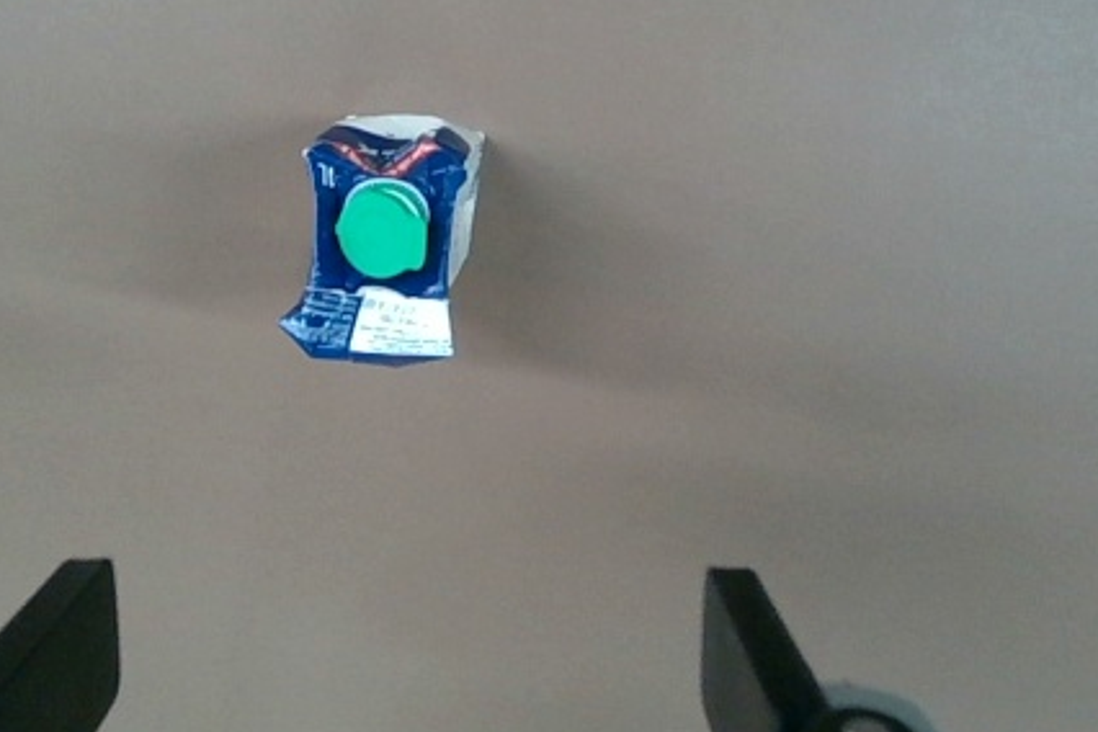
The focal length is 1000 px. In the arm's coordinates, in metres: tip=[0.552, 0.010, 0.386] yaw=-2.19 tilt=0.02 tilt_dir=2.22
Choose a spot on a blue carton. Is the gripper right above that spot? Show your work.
Blue carton: pixel (395, 179)
Spot straight below the gripper: (454, 320)
Gap right in the image ≈ -0.020 m
Gap up in the image ≈ 0.051 m
Image right, in the arm's axes = (cos(yaw), sin(yaw)) = (cos(-2.19), sin(-2.19)) = (-0.580, -0.814)
Image up, in the arm's axes = (-sin(yaw), cos(yaw)) = (0.814, -0.580)
Move = gap right · image right + gap up · image up = -0.020 · (-0.580, -0.814) + 0.051 · (0.814, -0.580) = (0.053, -0.013) m
New position = tip + move = (0.552, 0.010) + (0.053, -0.013) = (0.605, -0.003) m
Length of the move = √(0.053² + (-0.013)²) = 0.055 m
Lined up (within 0.02 m)? 0.055 ≥ 0.02, so no
